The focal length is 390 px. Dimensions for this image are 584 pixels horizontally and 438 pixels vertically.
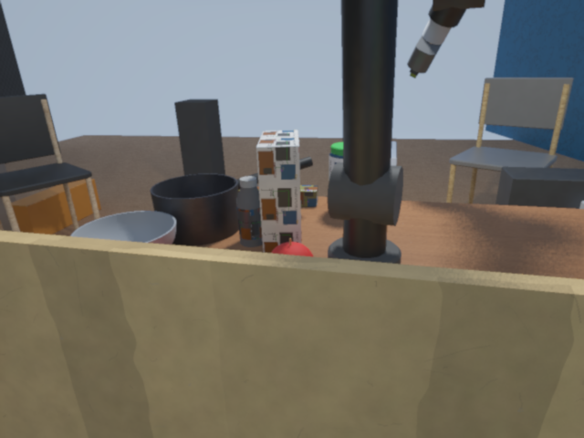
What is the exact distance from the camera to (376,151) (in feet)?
1.738

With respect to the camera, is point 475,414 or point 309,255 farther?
point 309,255

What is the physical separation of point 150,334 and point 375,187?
1.137 ft

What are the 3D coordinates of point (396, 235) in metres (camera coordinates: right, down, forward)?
(0.201, 0.032, 0.752)

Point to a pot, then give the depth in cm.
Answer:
(205, 211), 71.8 cm

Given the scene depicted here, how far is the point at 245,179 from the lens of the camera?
69.9 centimetres

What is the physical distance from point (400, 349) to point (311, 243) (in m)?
0.451

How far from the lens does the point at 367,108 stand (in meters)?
0.503

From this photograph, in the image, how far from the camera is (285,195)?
23.80 inches

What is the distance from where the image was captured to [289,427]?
346mm

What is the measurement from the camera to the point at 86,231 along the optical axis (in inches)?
26.69

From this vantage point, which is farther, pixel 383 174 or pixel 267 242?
pixel 267 242

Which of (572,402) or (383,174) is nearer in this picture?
(572,402)

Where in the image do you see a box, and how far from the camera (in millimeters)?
(279, 188), 600 millimeters

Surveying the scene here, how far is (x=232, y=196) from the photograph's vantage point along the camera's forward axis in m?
0.754

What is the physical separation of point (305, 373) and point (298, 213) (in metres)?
0.326

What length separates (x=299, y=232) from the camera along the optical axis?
2.059ft

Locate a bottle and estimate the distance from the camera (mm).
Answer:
(249, 213), 701 mm

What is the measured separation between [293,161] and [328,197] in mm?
77

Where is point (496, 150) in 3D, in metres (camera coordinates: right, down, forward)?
(1.180, -0.397, 2.257)
